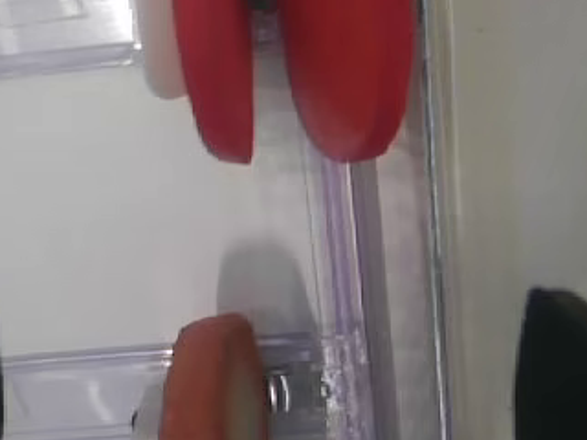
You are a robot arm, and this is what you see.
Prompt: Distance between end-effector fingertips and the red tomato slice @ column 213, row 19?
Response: 77 millimetres

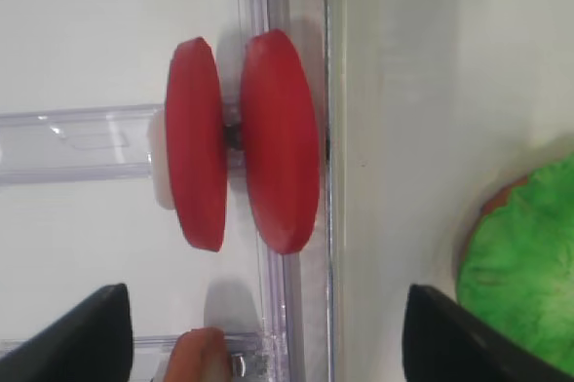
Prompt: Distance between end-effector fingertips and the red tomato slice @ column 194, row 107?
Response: 68 millimetres

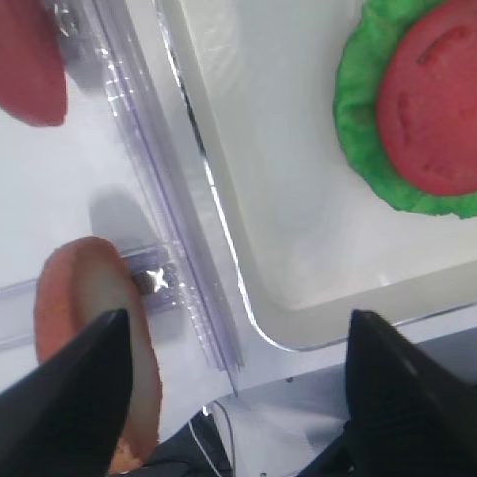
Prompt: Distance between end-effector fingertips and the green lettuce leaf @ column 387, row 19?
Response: 148 millimetres

